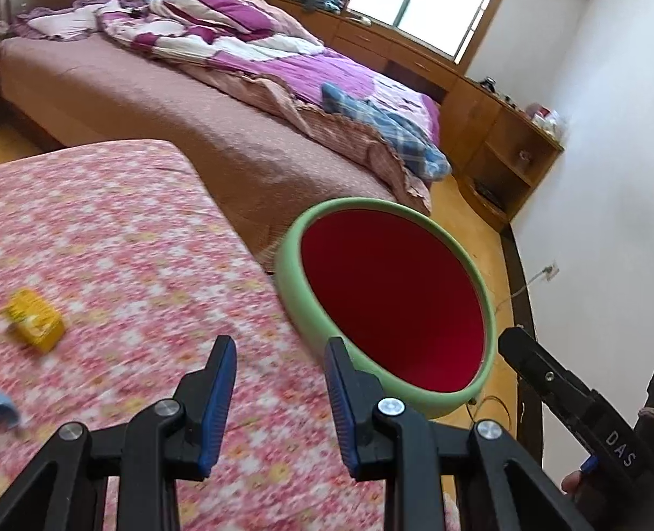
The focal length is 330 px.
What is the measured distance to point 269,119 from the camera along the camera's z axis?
0.76 m

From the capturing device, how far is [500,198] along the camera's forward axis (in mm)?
2317

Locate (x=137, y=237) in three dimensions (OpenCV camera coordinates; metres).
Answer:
(-0.155, -0.023, 0.239)

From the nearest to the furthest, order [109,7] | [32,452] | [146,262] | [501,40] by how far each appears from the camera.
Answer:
[32,452]
[146,262]
[109,7]
[501,40]

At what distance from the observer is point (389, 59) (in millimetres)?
2450

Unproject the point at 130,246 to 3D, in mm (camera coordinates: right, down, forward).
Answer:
(-155, -15, 230)

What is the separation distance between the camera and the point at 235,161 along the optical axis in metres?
0.67

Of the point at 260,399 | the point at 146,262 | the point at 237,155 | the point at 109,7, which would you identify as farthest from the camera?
the point at 109,7

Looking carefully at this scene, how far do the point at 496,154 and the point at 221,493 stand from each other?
100.31 inches

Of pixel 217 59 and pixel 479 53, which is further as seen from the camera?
pixel 479 53

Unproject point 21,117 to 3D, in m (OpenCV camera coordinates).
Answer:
(-1.320, -0.665, 0.873)

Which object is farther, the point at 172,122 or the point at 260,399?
the point at 172,122

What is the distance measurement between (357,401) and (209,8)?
1744 millimetres

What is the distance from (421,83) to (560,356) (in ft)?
7.89

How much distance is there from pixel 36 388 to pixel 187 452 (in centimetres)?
15.5

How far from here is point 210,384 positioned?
8.5cm

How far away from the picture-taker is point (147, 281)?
217 millimetres

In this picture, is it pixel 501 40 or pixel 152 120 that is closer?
pixel 152 120

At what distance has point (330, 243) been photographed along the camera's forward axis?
37.3 centimetres

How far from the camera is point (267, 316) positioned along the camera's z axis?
23.7 centimetres

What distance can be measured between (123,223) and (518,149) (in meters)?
2.63

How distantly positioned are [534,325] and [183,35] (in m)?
1.99

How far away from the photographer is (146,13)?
46.65 inches
